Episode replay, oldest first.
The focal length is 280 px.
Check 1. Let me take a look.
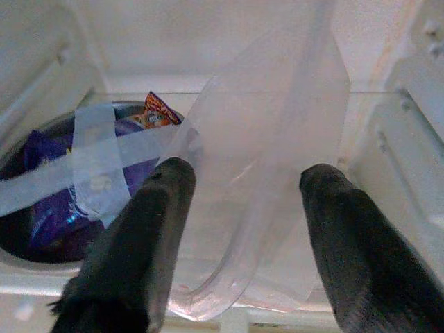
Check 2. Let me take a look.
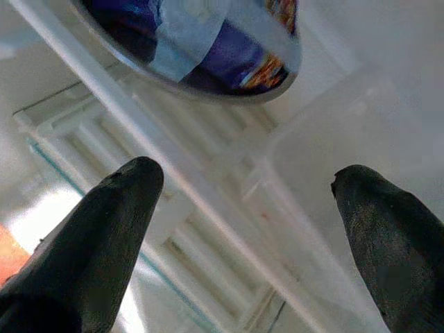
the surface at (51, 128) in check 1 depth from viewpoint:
27.6 cm
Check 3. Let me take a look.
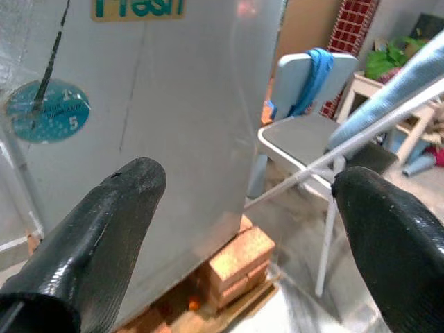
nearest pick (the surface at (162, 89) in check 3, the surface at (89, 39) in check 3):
the surface at (89, 39) in check 3
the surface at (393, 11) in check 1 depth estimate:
27.7 cm
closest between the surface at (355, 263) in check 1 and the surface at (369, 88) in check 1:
the surface at (355, 263) in check 1
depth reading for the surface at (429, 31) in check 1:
26.1 cm
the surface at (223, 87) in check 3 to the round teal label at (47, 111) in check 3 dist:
27.2 cm
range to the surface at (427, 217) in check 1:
25.1 cm
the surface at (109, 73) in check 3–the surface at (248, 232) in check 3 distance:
66.6 cm
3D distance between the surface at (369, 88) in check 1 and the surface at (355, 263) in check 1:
33.6 cm
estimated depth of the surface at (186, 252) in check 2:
29.1 cm
